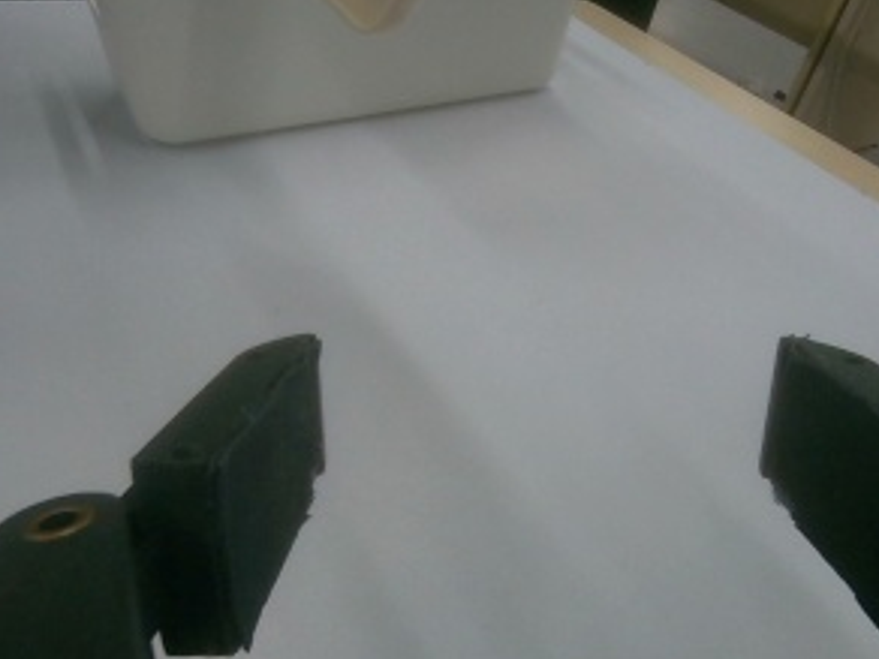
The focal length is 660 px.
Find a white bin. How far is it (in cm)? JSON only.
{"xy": [248, 52], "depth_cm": 32.2}
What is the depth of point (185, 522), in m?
0.066
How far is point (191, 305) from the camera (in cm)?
26.3
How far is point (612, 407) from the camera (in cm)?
25.5
